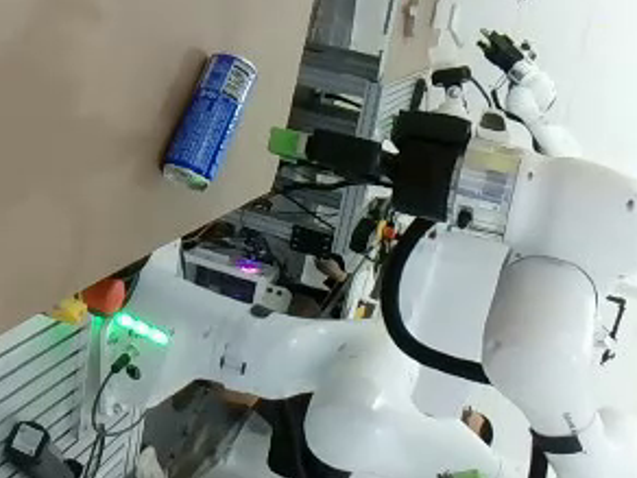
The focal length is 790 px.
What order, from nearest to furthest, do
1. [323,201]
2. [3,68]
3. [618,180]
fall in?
[3,68], [618,180], [323,201]

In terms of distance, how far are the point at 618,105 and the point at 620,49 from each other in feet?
1.048

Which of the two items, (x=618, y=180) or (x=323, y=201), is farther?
(x=323, y=201)

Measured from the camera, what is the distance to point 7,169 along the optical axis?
51.0 centimetres

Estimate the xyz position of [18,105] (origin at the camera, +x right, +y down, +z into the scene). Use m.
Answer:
(-0.199, -0.092, 0.501)

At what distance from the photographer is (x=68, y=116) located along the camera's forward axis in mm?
567

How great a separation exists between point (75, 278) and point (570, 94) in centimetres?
413.5

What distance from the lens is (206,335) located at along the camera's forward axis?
0.988m

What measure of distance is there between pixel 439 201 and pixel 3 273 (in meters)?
0.369

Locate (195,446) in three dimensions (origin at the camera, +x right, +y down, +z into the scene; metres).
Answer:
(-0.601, 1.035, 3.824)

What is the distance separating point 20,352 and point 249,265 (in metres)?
2.323

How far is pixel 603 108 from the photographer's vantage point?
429.5 centimetres

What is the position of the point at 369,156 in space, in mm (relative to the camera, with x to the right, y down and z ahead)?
(46, -73, 695)

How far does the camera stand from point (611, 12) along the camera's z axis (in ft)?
13.603

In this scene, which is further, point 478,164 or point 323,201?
point 323,201

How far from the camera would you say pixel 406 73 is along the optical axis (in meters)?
2.824

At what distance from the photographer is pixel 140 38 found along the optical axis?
63.5 centimetres

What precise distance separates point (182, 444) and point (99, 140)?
322.8cm

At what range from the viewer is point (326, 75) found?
2989 millimetres

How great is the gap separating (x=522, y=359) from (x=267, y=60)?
48.6 cm

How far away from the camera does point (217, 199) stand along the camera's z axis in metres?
0.916

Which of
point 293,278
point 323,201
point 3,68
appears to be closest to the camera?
point 3,68

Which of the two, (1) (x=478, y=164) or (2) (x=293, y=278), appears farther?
(2) (x=293, y=278)
